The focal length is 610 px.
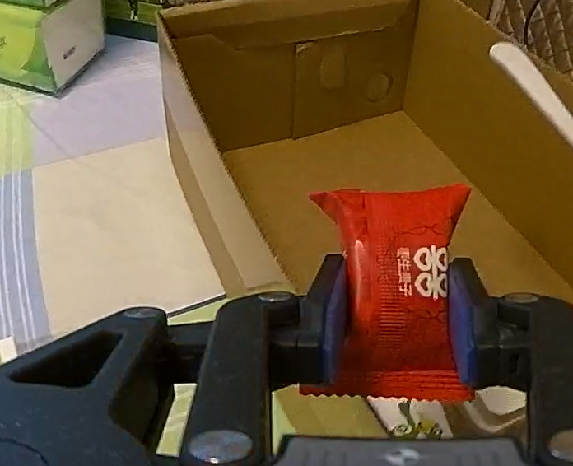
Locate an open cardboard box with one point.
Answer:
(200, 92)

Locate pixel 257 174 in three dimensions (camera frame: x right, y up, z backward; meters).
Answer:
(-0.022, 0.044, -0.464)

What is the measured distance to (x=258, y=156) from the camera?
47.8 cm

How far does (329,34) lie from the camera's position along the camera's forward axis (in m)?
0.435

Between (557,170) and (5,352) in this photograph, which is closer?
(5,352)

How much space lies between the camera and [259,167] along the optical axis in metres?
0.470

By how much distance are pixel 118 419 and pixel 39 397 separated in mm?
11

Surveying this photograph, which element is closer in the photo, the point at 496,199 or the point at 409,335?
the point at 409,335

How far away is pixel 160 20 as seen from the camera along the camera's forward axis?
14.68 inches

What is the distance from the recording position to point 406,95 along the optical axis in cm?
51.1

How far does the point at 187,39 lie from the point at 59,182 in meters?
0.152

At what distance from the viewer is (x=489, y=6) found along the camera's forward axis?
93.8 centimetres

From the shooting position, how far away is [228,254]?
1.065ft

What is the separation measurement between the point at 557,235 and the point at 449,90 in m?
0.142

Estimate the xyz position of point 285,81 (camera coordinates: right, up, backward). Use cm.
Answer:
(-0.2, 11.3, -45.2)

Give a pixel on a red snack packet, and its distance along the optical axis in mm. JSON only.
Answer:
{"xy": [406, 257], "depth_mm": 149}

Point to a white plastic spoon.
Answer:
(562, 117)

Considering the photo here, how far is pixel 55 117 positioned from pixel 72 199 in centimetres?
10.9

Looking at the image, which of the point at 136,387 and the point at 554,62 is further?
the point at 554,62

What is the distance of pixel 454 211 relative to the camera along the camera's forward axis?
156mm
